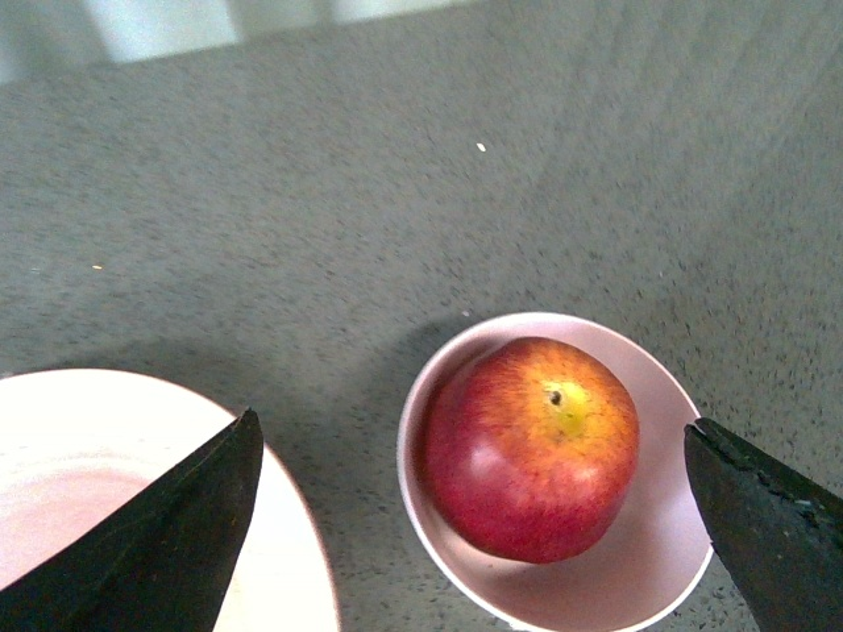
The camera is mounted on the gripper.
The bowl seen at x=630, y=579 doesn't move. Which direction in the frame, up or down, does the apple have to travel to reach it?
down
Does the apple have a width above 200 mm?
nope
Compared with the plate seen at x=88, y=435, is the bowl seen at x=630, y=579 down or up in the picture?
down
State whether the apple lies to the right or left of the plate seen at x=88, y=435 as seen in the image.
right
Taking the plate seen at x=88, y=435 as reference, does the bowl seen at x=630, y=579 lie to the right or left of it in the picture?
right
